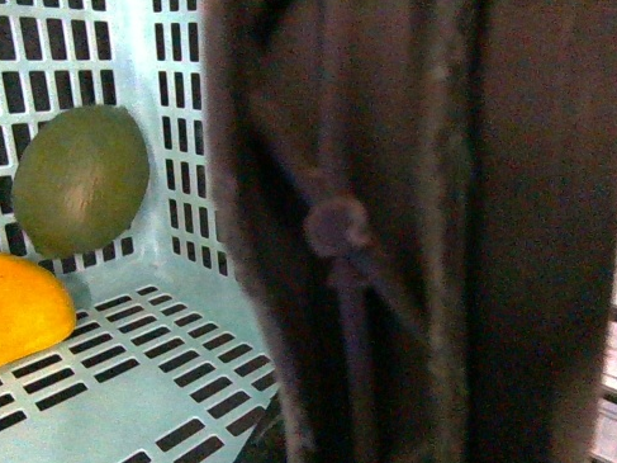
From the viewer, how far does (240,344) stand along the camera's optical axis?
275 millimetres

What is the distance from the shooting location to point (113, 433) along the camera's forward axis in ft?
0.753

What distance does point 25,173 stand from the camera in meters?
0.272

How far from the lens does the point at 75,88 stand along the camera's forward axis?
11.16 inches

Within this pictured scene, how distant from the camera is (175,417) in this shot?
0.236m

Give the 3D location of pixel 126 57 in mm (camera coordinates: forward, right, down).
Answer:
(291, -103, -98)

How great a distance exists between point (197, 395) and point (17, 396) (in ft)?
0.288

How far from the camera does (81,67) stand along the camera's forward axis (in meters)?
0.284

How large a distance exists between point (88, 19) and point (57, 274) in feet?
0.469

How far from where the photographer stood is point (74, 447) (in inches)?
8.79

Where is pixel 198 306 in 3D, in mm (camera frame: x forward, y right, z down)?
(299, -65, 44)

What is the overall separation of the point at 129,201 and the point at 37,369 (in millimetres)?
103

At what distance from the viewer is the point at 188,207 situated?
0.964 ft

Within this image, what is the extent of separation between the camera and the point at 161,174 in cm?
30.3

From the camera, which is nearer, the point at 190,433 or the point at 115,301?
the point at 190,433

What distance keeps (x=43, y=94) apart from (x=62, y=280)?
4.06 inches

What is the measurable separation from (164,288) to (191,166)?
84mm

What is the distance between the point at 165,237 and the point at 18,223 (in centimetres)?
8.0

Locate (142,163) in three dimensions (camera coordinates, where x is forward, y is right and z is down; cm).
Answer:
(30.5, -9.9, -4.1)
